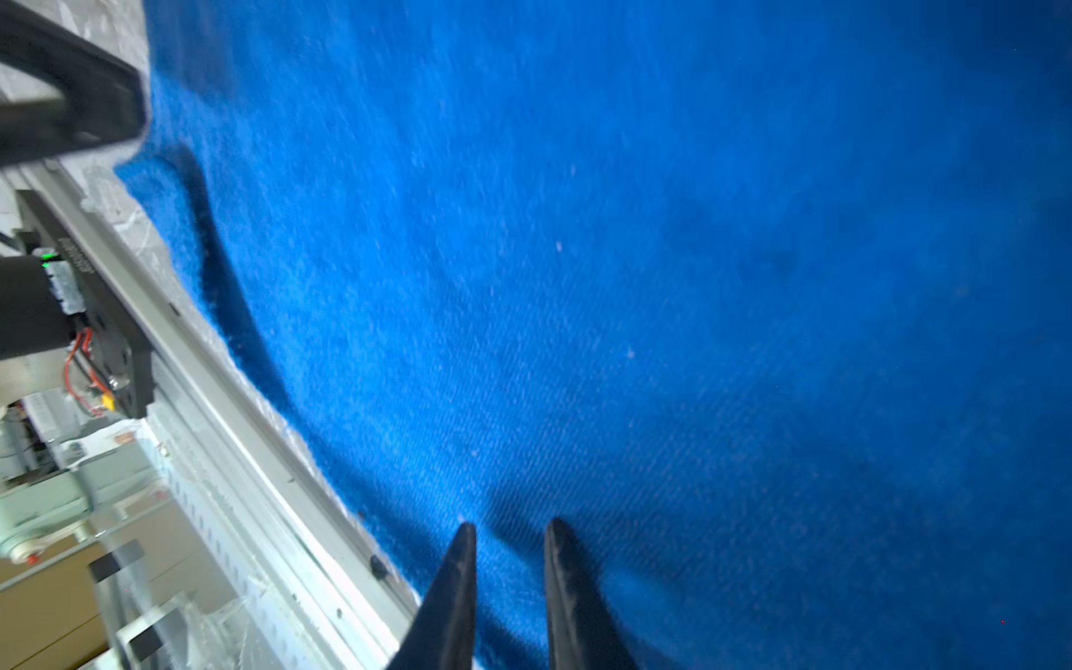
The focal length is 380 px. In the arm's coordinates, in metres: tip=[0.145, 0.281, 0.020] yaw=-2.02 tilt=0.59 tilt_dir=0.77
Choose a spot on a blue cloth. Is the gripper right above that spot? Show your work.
Blue cloth: pixel (642, 268)
Going straight down, the gripper lands at: (517, 532)
Offset right in the image ≈ 0.026 m
Offset up in the image ≈ 0.066 m
Image right, in the arm's axes = (cos(yaw), sin(yaw)) = (cos(-2.02), sin(-2.02)) = (-0.434, -0.901)
Image up, in the arm's axes = (-sin(yaw), cos(yaw)) = (0.901, -0.434)
Move = offset right × image right + offset up × image up = 0.026 × (-0.434, -0.901) + 0.066 × (0.901, -0.434) = (0.048, -0.052) m
New position = tip + move = (0.145, 0.281) + (0.048, -0.052) = (0.193, 0.229) m
Distance to move = √(0.048² + (-0.052)²) = 0.071 m
Lined up (within 0.02 m)? 0.071 ≥ 0.02, so no
